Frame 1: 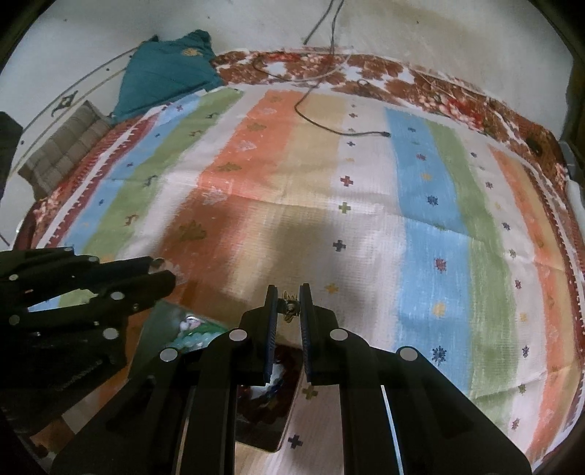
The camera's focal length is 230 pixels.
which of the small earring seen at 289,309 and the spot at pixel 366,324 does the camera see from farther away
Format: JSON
{"result": "spot at pixel 366,324"}
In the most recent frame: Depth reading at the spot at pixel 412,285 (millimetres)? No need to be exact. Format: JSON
{"result_mm": 235}
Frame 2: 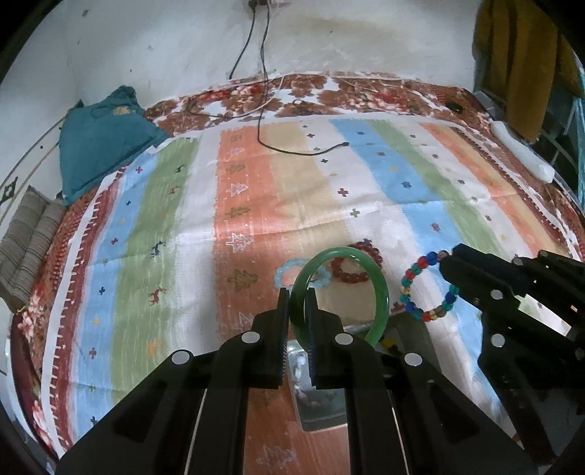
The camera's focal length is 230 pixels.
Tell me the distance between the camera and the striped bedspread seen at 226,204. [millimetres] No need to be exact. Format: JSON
{"result_mm": 385}
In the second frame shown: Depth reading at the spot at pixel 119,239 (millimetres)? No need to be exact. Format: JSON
{"result_mm": 342}
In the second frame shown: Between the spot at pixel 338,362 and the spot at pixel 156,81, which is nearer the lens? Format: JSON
{"result": "spot at pixel 338,362"}
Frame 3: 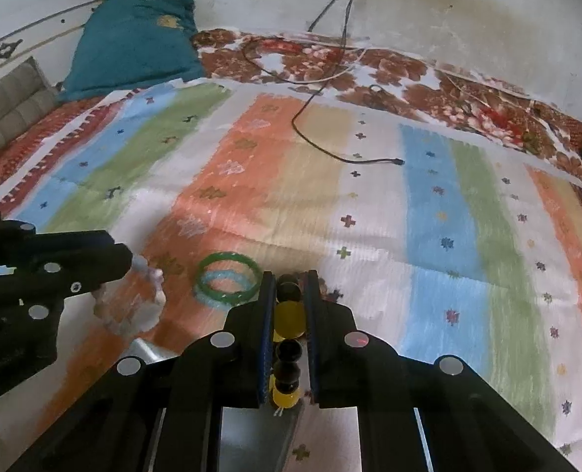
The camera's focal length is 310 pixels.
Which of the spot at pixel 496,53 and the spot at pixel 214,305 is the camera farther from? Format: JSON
{"result": "spot at pixel 496,53"}
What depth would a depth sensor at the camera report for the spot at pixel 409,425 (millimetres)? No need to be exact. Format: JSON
{"result_mm": 51}
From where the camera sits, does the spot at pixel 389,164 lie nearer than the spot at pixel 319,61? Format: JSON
{"result": true}
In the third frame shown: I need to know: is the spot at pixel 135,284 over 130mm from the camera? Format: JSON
{"result": true}
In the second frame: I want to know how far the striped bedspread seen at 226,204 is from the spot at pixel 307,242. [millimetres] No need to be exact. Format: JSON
{"result_mm": 163}
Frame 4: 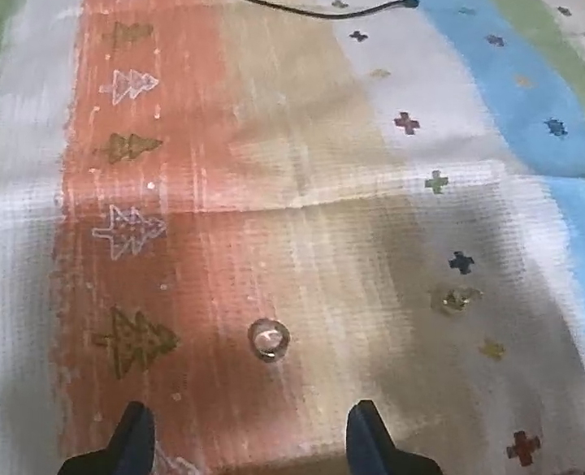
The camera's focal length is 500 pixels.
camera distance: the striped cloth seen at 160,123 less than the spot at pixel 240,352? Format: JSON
{"result": false}
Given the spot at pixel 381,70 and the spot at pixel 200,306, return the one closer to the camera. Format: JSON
{"result": "spot at pixel 200,306"}
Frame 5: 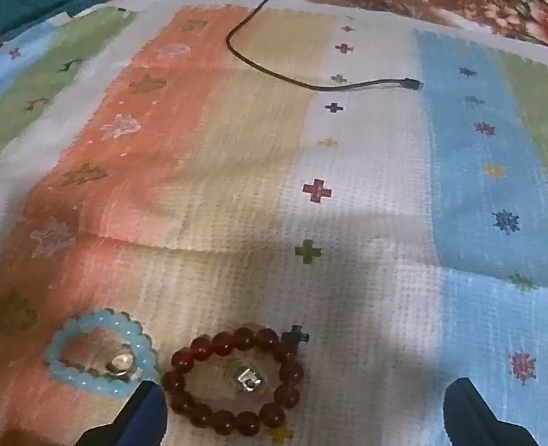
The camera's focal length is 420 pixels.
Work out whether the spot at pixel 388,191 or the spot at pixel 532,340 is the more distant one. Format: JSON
{"result": "spot at pixel 388,191"}
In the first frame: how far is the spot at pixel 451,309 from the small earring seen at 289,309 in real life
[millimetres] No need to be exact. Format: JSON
{"result_mm": 227}
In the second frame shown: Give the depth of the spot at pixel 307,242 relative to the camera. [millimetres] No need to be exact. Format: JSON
{"result_mm": 336}
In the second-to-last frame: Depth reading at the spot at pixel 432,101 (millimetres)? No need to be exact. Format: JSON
{"result_mm": 365}
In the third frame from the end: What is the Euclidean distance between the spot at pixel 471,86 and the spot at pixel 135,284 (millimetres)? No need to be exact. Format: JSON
{"result_mm": 962}
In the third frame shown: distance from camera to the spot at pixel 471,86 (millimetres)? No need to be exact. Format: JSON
{"result_mm": 712}
